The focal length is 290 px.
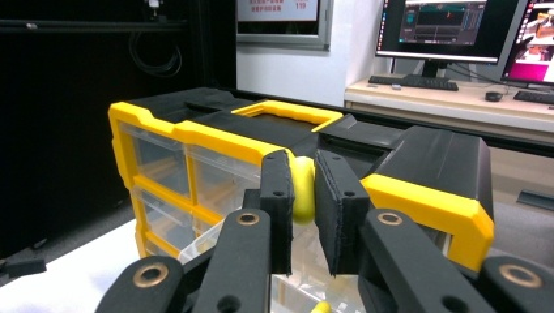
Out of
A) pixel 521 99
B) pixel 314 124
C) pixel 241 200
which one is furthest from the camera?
pixel 521 99

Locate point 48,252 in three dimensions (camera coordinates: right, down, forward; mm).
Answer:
(-1049, 445, 1301)

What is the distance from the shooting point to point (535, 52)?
1290 mm

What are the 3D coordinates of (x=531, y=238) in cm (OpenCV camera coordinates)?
(140.3, 45.1, 155.3)

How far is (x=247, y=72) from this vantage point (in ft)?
5.44

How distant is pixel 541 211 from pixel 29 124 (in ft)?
6.98

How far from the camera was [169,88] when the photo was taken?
154.3 centimetres

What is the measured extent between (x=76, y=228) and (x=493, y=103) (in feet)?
6.60

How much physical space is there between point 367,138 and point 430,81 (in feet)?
5.03

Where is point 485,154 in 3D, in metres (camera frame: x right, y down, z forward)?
(0.176, -0.001, 0.237)

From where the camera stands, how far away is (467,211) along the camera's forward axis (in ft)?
0.50

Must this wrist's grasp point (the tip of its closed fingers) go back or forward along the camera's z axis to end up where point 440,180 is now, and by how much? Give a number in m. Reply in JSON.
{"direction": "forward", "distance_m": 0.068}

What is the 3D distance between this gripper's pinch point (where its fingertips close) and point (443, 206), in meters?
0.10

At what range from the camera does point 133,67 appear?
1356 millimetres

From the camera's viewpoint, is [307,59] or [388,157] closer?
[388,157]

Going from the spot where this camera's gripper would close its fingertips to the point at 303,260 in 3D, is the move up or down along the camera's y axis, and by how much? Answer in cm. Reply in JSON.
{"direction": "down", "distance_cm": 8.4}

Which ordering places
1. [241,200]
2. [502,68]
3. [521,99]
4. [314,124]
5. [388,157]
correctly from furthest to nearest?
[502,68], [521,99], [314,124], [241,200], [388,157]

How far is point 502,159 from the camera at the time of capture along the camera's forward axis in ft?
3.95

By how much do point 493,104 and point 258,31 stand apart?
1193 millimetres

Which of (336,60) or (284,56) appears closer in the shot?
(336,60)

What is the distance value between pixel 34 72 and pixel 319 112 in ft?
4.08

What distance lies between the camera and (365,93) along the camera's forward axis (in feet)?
4.53

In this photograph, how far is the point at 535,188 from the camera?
1175 mm

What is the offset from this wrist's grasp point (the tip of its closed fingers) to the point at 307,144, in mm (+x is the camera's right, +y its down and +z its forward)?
(18, -17, 133)

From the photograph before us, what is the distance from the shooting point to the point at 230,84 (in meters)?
1.52

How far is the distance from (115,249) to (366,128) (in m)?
0.53

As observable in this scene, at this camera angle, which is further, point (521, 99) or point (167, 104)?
point (521, 99)
